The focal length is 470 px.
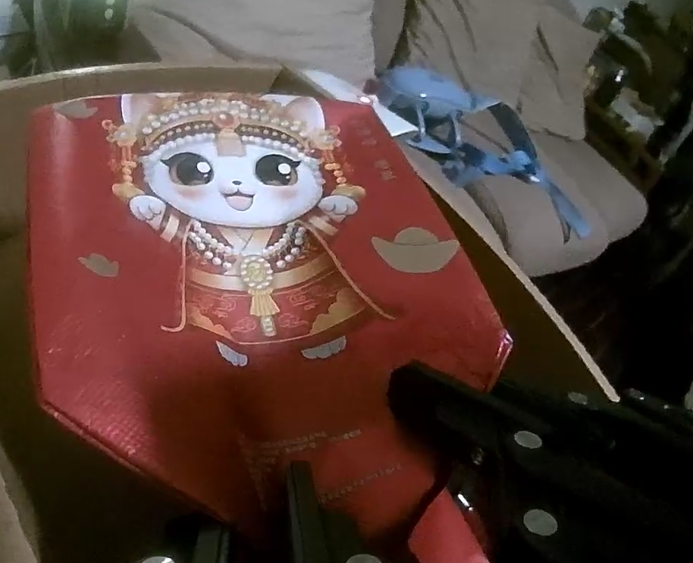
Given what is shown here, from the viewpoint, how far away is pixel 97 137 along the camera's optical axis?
14.4 cm

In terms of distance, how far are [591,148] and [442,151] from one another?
46.76 inches

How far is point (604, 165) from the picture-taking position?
62.55 inches

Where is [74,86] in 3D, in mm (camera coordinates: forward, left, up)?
(212, 142, 116)

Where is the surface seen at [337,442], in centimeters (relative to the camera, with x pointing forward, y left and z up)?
(12.0, 0.2, -4.3)

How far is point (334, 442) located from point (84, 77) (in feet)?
0.759

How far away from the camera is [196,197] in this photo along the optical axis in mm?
154

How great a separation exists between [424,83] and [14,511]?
88.7 cm

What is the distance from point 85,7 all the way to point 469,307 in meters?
0.412

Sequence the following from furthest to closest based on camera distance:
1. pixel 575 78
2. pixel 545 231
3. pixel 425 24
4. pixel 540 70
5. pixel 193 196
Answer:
pixel 575 78, pixel 540 70, pixel 425 24, pixel 545 231, pixel 193 196

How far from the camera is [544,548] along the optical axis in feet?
0.207

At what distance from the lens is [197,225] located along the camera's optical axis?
0.148m

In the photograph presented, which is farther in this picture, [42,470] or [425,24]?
[425,24]

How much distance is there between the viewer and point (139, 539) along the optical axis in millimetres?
161

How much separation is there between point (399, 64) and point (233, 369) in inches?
41.95

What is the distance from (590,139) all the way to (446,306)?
6.503 ft

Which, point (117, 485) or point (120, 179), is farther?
point (117, 485)

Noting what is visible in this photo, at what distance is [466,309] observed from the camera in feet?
0.478

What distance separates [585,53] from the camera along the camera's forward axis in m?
1.506

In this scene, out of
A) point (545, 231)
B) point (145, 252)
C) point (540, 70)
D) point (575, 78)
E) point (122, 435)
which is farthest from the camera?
point (575, 78)

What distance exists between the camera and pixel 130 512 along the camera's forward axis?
16.8cm

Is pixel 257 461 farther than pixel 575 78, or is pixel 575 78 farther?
pixel 575 78

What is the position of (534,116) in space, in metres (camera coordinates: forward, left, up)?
(1.392, -0.631, 0.554)
